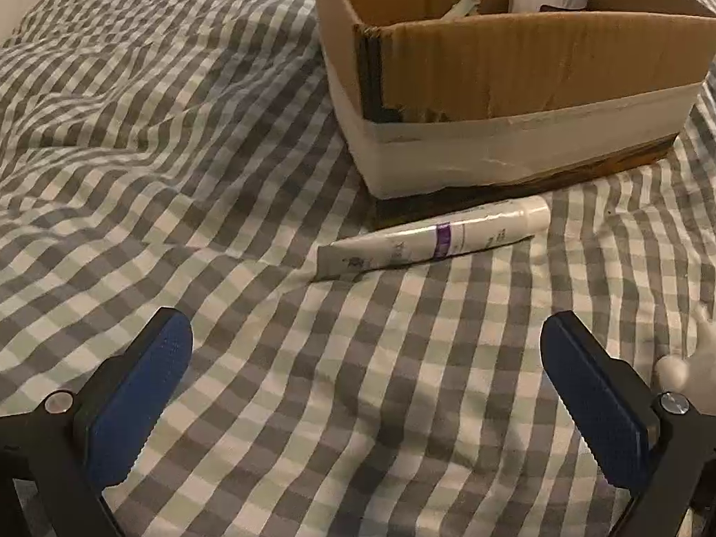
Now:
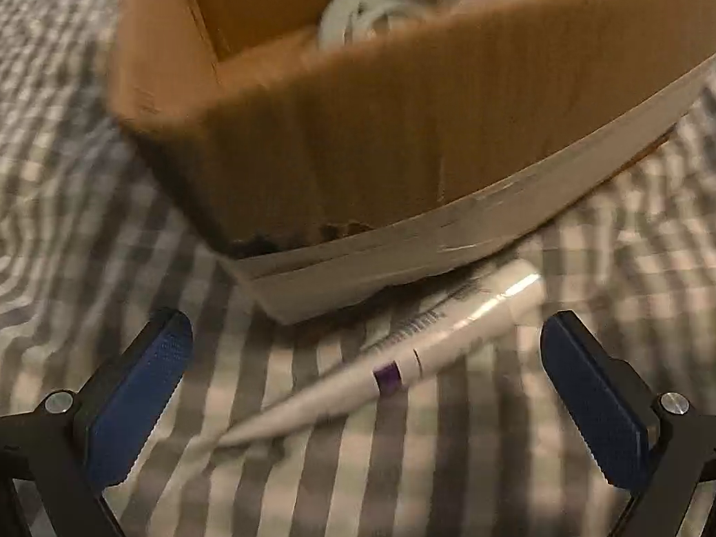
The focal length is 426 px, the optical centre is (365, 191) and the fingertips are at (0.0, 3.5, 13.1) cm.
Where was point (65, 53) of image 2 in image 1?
[211, 24]
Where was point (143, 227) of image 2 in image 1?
[279, 144]
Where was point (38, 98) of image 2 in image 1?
[190, 50]
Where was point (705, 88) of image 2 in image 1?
[698, 121]
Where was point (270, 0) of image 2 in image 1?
[386, 16]
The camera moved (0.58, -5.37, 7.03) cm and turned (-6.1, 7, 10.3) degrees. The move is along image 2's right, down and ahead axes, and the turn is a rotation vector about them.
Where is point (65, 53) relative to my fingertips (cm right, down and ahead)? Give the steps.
Match in image 1: (211, 24)
Lens distortion: too large to triangulate
Depth: about 22.3 cm
Right of the camera: about -20.3 cm
Down from the camera: about -9.3 cm
Offset = (right, down, depth) - fingertips = (-20.3, -9.3, 22.3) - (0.0, 3.5, 13.1) = (-20.3, -12.8, 9.2) cm
If I closed now, would that point be between the fingertips? no
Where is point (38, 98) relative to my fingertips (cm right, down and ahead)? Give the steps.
Match in image 1: (190, 50)
Lens distortion: too large to triangulate
Depth: about 19.0 cm
Right of the camera: about -19.2 cm
Down from the camera: about -5.4 cm
Offset = (right, down, depth) - fingertips = (-19.2, -5.4, 19.0) - (0.0, 3.5, 13.1) = (-19.2, -8.9, 5.9) cm
If I closed now, would that point be between the fingertips? no
